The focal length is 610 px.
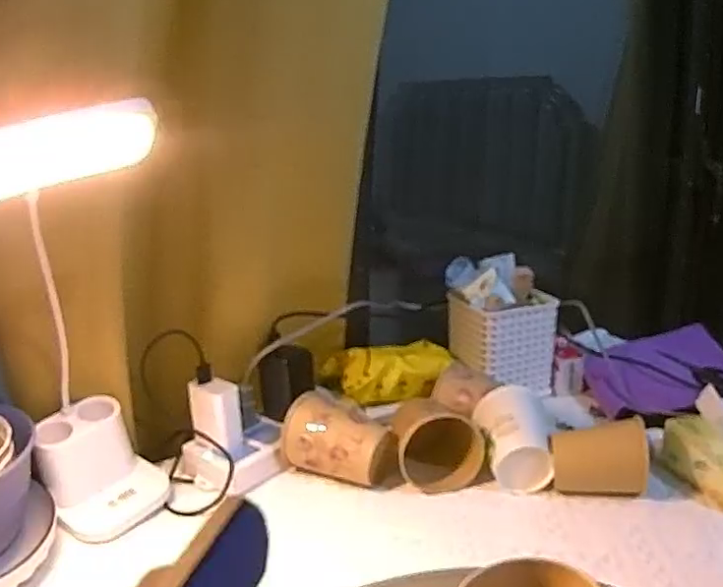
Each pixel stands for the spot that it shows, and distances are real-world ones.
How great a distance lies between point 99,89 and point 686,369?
0.674 m

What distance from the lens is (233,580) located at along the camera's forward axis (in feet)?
0.331

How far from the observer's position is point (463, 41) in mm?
906

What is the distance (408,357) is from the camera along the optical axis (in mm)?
624

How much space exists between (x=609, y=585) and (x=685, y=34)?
3.684 feet

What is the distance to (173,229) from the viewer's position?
519mm

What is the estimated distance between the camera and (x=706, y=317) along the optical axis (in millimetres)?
1127

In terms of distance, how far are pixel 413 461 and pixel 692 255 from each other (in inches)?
35.28

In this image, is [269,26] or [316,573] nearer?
[316,573]

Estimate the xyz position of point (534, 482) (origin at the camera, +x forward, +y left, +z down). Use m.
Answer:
(0.476, -0.143, 0.160)

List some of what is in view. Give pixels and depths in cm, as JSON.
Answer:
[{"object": "lit desk lamp", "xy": [34, 170], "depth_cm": 30.3}]

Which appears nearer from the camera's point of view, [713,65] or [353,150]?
[353,150]

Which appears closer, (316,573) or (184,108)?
(316,573)

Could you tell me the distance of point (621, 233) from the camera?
4.071ft

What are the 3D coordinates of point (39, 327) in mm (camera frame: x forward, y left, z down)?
(439, 264, 22)

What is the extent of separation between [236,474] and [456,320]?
1.017 feet

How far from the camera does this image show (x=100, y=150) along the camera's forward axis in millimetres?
329

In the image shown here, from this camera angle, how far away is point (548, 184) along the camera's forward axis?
43.04 inches
